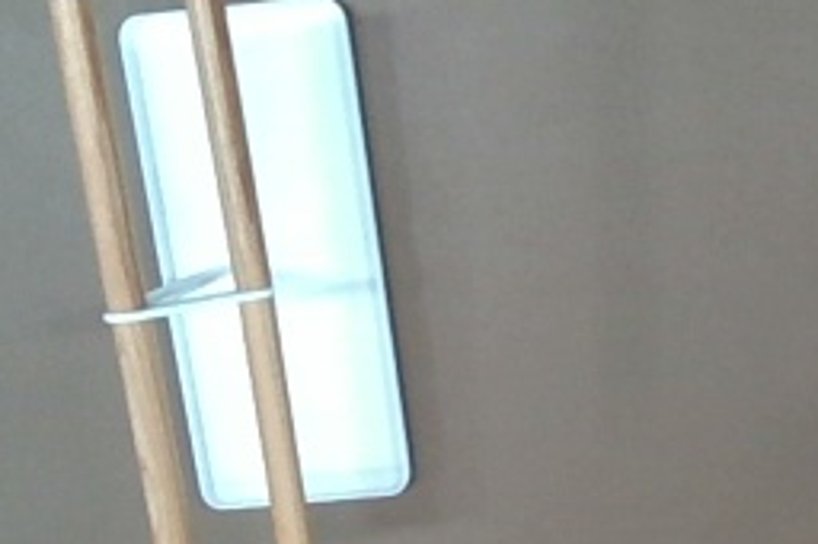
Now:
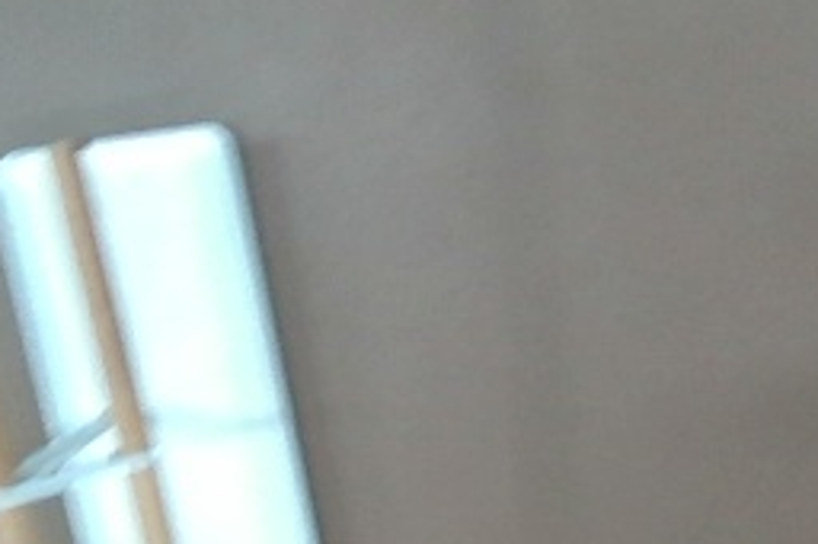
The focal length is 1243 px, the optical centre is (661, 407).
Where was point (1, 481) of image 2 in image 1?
[131, 302]
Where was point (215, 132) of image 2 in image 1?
[329, 7]
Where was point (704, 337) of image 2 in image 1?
[782, 223]
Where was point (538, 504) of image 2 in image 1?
[615, 376]
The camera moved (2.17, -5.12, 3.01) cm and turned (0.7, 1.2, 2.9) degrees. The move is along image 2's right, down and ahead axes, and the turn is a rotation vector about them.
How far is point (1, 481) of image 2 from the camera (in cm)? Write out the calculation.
Match in image 1: (131, 302)
Lens distortion: small
Without the rotation = (131, 302) rotated by (-0.7, -1.2, -2.9) degrees = (96, 344)
Disparity in y = 344 - 481 = -137 px
Pixels from centre = 344 - 407 = -63 px
Depth = (focal length · move down - pixels from centre · move ahead) / disparity = (1243 · (-5.12) - (-63) · 3.01) / (-137) = (-6364.16 - (-189.63)) / (-137) = -6174.53 / (-137) = 45.1 cm
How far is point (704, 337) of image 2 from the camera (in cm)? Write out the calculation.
Match in image 1: (782, 223)
Lens distortion: small
Without the rotation = (782, 223) rotated by (-0.7, -1.2, -2.9) degrees = (747, 234)
Disparity in y = 234 - 337 = -103 px
Pixels from centre = 234 - 407 = -173 px
Depth = (focal length · move down - pixels from centre · move ahead) / disparity = (1243 · (-5.12) - (-173) · 3.01) / (-103) = (-6364.16 - (-520.73)) / (-103) = -5843.43 / (-103) = 56.7 cm
